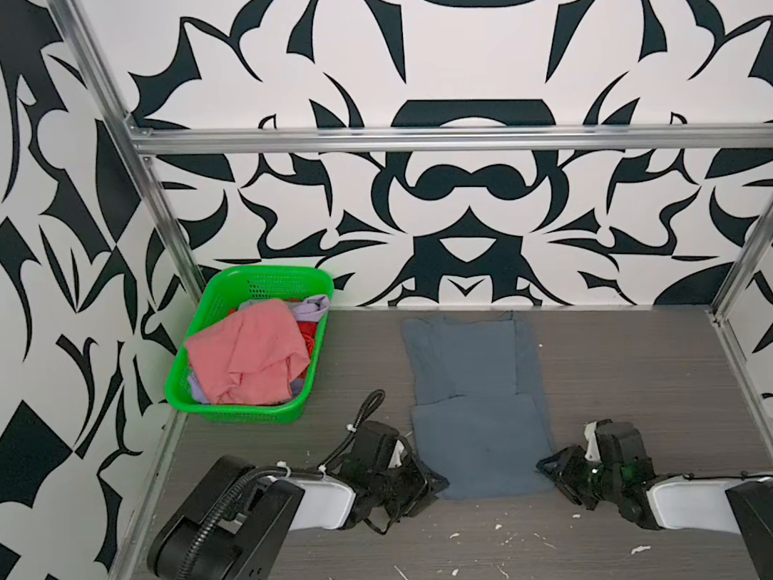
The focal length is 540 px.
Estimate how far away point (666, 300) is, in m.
1.278
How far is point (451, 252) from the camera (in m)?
1.174
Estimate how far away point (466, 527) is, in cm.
91.2
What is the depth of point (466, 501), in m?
0.939
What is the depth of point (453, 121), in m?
0.954
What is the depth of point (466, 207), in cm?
108.5
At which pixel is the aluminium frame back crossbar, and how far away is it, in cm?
(657, 131), 97.7 cm
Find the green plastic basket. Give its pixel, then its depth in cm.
(229, 287), 117.5 cm
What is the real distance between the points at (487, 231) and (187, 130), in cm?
58.8
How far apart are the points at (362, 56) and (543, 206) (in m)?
0.433
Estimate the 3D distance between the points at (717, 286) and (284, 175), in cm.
96.7
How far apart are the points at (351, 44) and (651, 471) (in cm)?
79.8
